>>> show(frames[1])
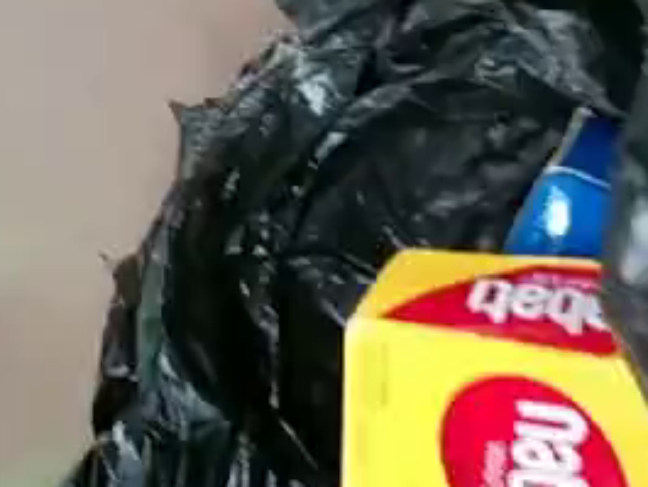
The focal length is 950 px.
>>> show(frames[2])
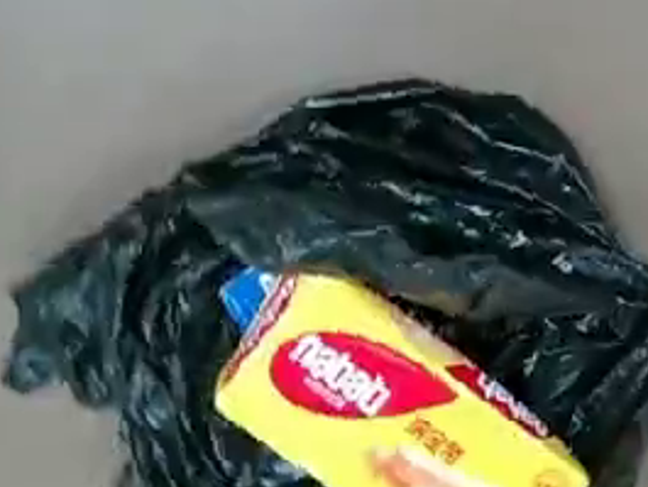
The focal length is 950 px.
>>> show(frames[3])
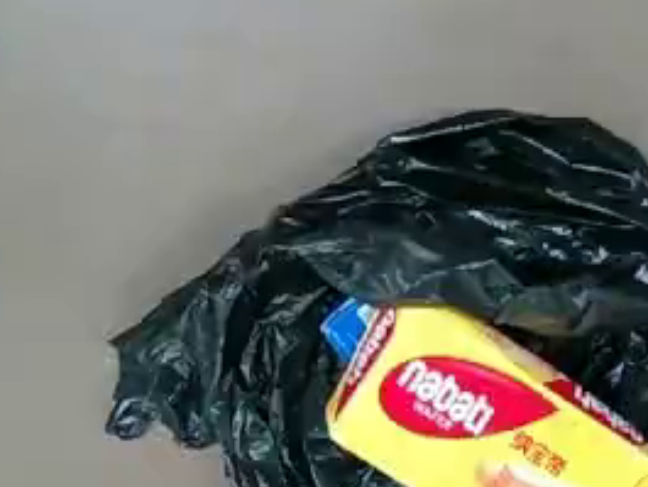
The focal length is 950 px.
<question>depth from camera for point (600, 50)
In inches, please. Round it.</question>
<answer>23in</answer>
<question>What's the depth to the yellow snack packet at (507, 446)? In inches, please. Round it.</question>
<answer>21in</answer>
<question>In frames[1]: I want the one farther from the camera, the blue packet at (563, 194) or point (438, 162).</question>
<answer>point (438, 162)</answer>
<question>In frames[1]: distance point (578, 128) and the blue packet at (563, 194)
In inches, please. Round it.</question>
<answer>1in</answer>
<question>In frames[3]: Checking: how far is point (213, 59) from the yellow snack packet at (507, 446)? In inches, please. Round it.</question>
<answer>12in</answer>
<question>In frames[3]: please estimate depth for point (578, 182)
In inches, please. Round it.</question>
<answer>22in</answer>
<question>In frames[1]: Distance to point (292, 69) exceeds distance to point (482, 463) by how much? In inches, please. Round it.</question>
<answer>4in</answer>
